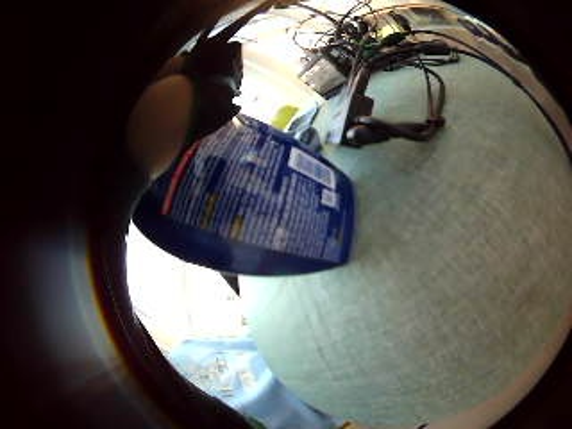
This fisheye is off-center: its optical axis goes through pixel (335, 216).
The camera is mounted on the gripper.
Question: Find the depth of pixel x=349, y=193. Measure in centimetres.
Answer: 11.8 centimeters.

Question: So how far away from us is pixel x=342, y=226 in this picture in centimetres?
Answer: 10.5 centimeters.

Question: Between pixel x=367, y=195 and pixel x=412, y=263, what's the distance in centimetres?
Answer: 6.2 centimeters.

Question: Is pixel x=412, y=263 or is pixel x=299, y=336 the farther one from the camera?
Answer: Pixel x=299, y=336.

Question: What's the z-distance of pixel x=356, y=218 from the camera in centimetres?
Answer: 11.5 centimeters.

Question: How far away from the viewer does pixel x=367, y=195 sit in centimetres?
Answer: 11.4 centimeters.

